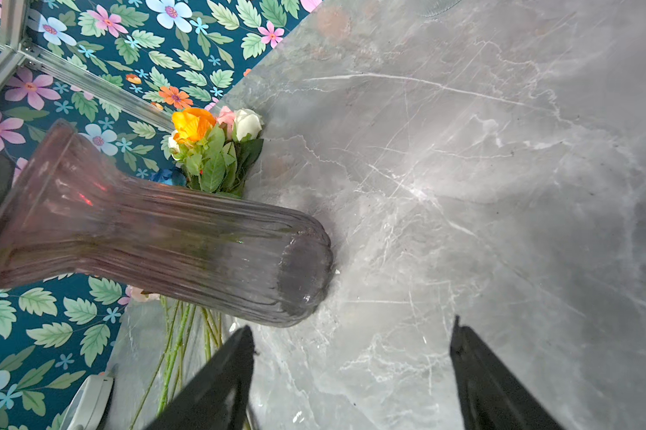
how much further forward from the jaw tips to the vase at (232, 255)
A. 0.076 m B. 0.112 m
B
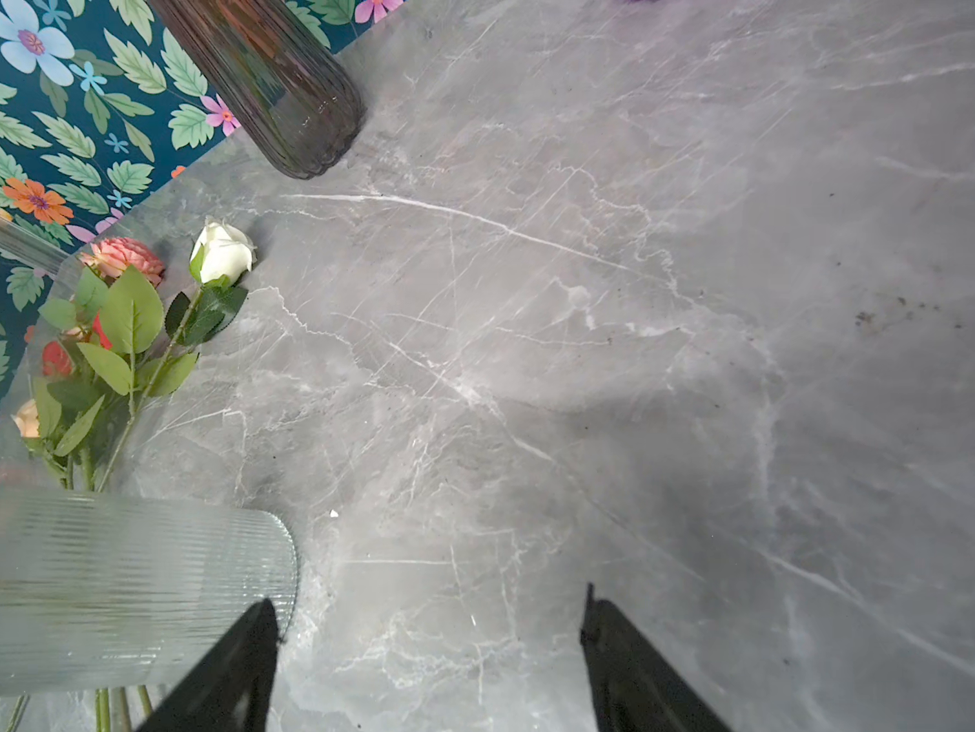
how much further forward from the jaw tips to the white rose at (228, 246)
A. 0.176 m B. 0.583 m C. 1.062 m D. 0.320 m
D
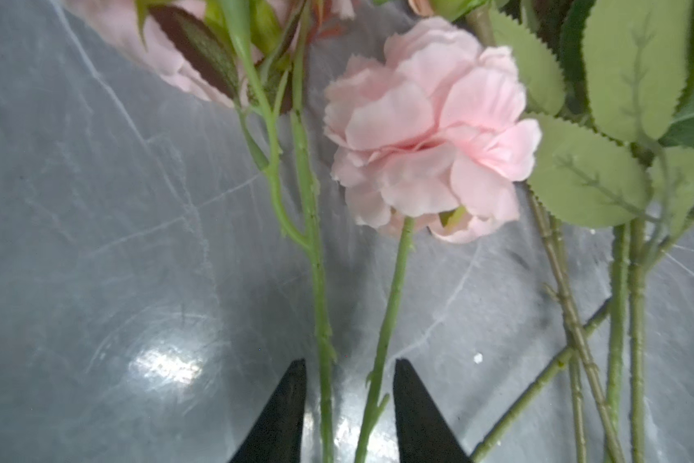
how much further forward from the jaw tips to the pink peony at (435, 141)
0.016 m
